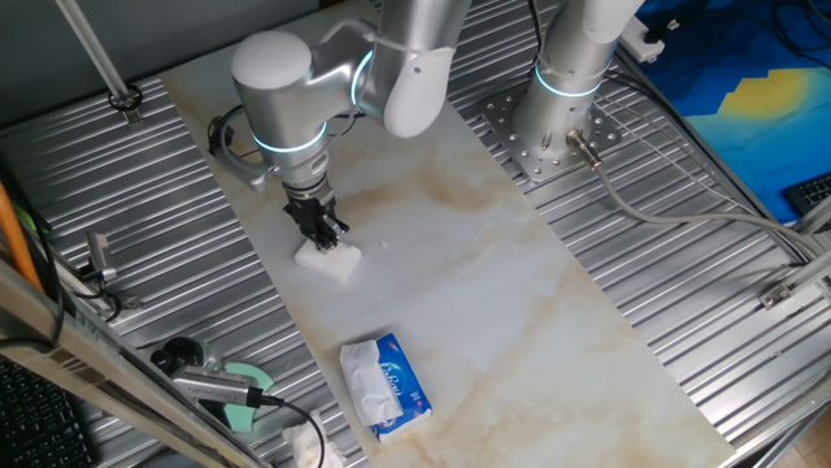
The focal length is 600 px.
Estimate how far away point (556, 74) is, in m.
1.052
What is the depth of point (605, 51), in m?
0.997
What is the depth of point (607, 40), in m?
0.972
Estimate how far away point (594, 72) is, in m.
1.034
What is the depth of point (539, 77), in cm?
109.5
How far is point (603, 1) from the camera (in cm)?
87.9
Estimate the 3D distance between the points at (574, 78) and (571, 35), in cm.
9.0
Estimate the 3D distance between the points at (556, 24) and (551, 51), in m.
0.048
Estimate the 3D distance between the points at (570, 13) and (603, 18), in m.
0.058
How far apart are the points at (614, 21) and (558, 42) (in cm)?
10.0
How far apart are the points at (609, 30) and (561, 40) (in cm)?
8.0
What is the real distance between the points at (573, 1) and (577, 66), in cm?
12.3
